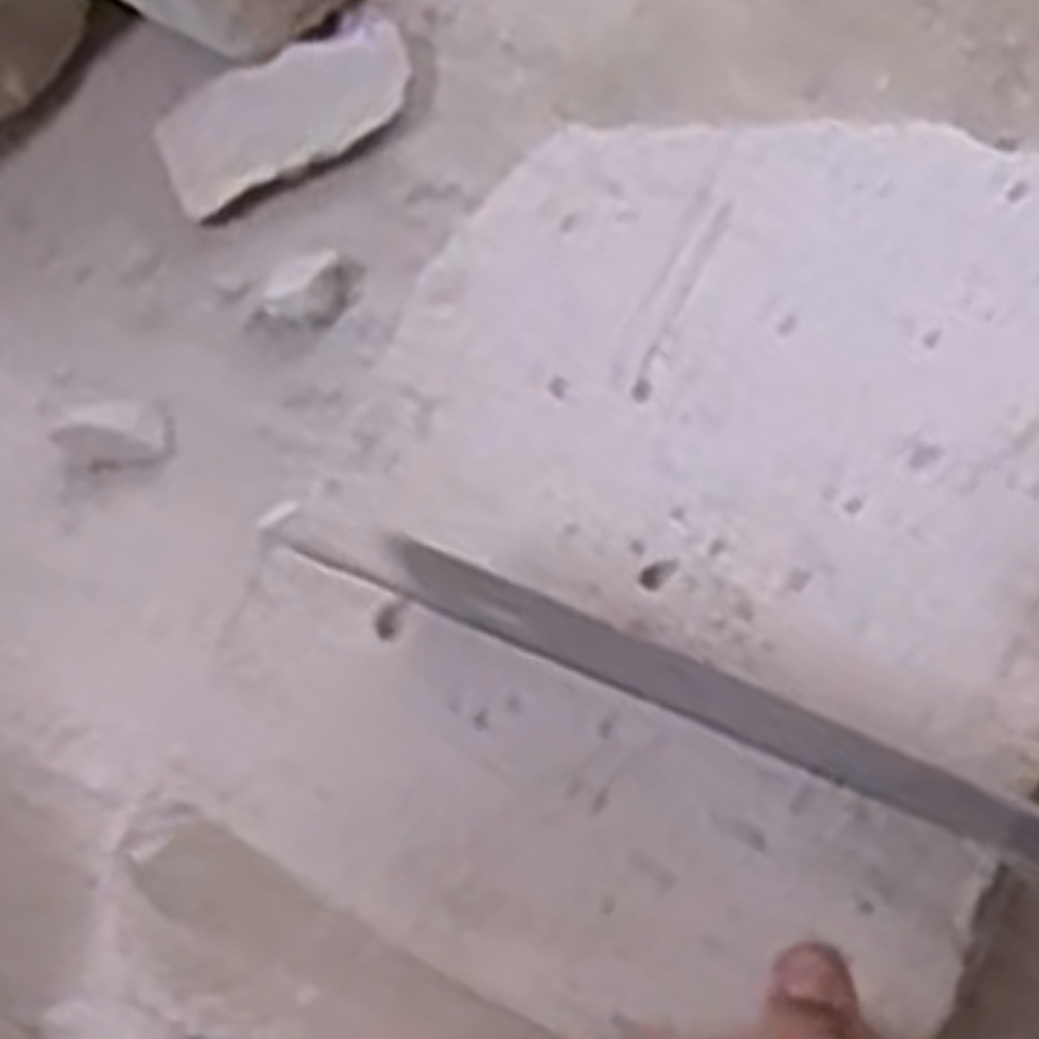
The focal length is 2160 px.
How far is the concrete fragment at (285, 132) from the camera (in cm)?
67.8
